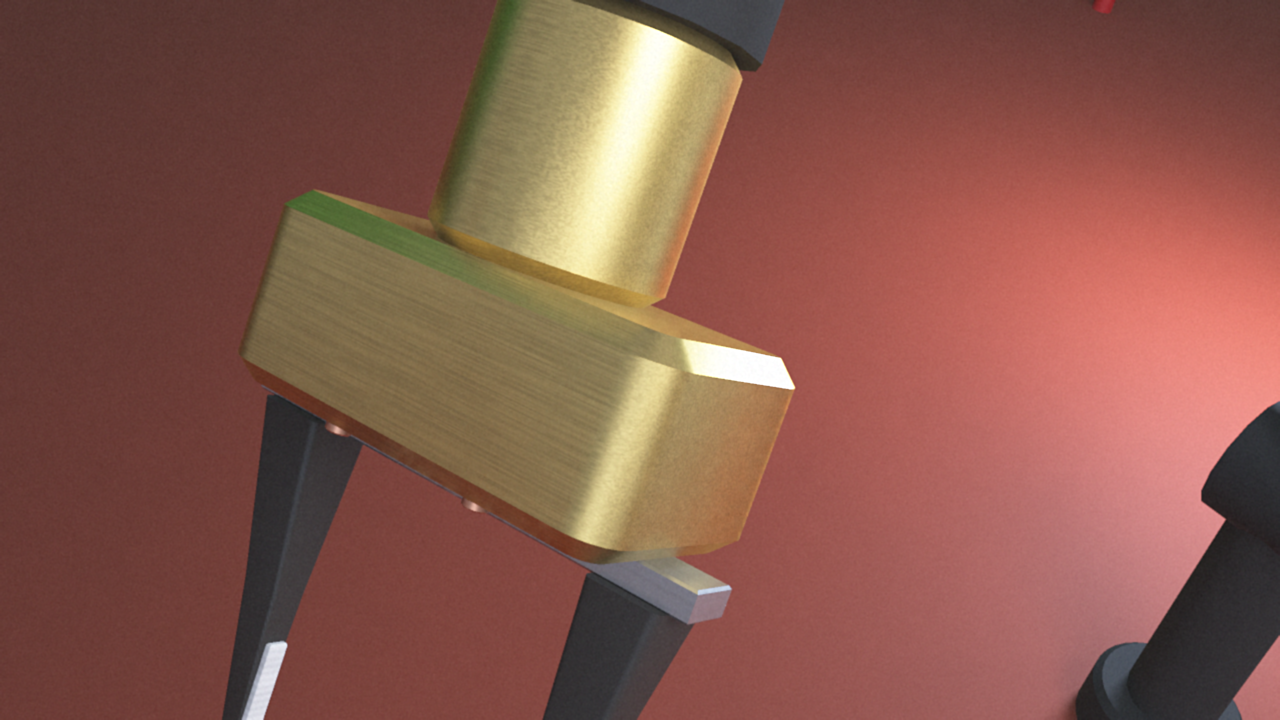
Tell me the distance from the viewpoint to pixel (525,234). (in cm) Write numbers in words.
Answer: twenty centimetres
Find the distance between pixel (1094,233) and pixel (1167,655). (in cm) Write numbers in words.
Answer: sixty-three centimetres
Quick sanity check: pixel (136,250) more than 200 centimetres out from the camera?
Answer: no
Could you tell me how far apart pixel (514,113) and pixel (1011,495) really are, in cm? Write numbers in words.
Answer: seventy-four centimetres
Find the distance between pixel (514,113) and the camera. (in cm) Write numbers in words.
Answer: twenty centimetres
